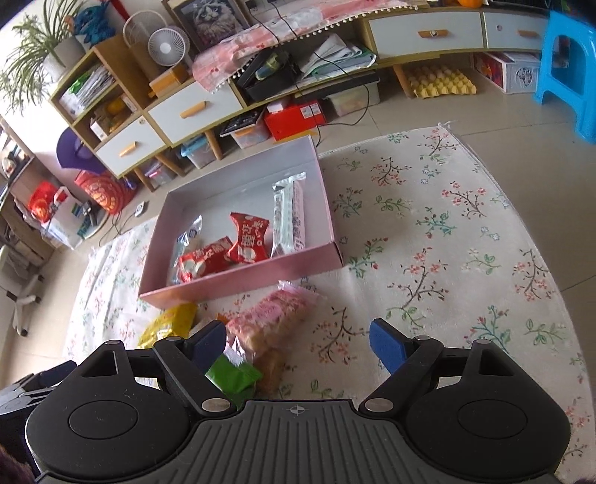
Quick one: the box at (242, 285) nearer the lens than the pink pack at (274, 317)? no
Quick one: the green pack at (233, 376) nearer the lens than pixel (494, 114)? yes
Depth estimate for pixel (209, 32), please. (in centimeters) 83.7 centimeters
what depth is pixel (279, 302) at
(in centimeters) 24.7 centimeters
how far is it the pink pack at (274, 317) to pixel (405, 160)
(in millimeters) 255 millimeters
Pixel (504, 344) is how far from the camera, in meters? 0.174 meters
